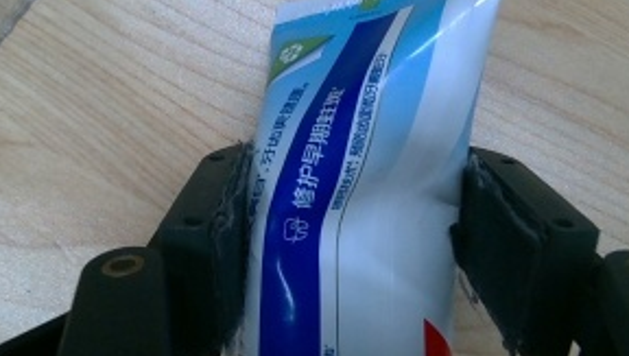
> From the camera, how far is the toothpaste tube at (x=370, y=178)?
roughly 8.7cm
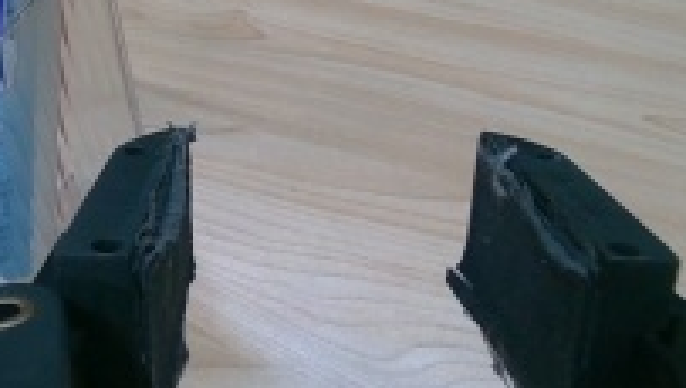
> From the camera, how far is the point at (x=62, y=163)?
roughly 22.0cm
